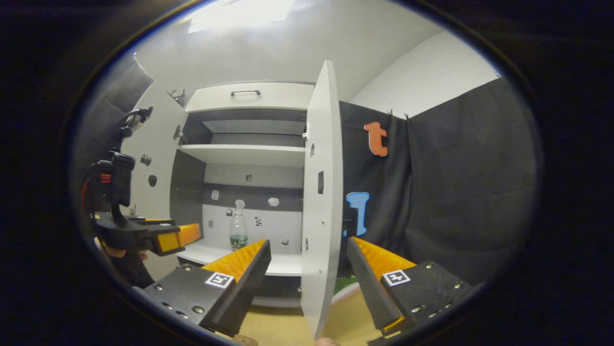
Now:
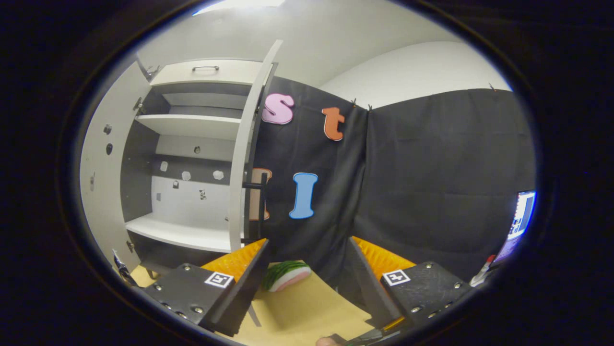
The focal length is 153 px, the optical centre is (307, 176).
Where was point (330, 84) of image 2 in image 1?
[361, 97]
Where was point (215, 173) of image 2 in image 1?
[270, 200]
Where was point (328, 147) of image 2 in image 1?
[376, 164]
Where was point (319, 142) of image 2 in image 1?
[367, 160]
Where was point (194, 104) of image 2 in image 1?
[237, 131]
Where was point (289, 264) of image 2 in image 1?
[345, 280]
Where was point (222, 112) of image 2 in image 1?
[269, 138]
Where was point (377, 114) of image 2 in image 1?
[415, 123]
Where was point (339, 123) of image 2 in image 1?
[382, 137]
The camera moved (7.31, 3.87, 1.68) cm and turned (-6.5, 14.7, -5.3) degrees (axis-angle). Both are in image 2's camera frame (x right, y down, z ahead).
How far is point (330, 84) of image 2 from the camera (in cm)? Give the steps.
Same point in image 1: (361, 97)
Lens distortion: too large to triangulate
Estimated depth: about 190.1 cm
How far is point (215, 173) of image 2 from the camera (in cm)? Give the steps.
Same point in image 1: (270, 200)
Lens distortion: too large to triangulate
Estimated depth: about 60.5 cm
